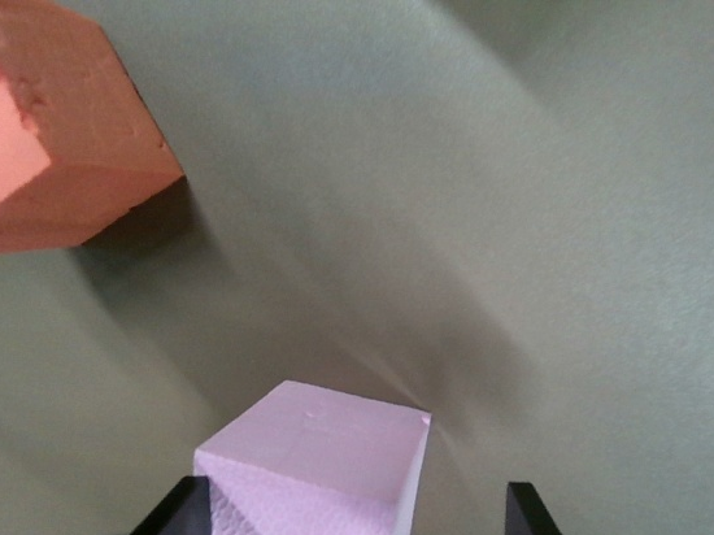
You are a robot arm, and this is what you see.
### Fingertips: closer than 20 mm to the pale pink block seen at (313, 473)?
no

